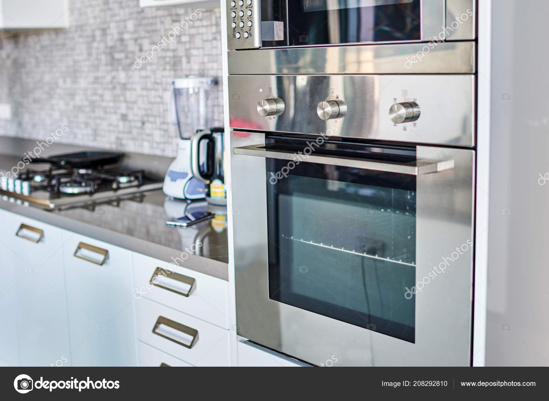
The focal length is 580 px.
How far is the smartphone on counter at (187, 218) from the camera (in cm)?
179.9
